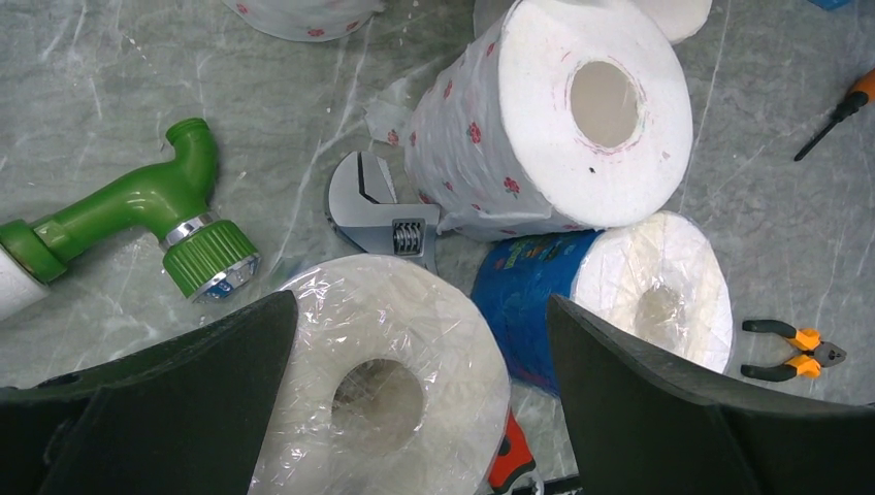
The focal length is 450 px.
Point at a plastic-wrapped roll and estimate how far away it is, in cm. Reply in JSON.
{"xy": [548, 143], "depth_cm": 18.2}
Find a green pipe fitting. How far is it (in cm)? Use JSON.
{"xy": [153, 200], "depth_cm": 20.2}
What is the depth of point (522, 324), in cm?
23.7
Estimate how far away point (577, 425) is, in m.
0.118
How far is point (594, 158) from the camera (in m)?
0.192
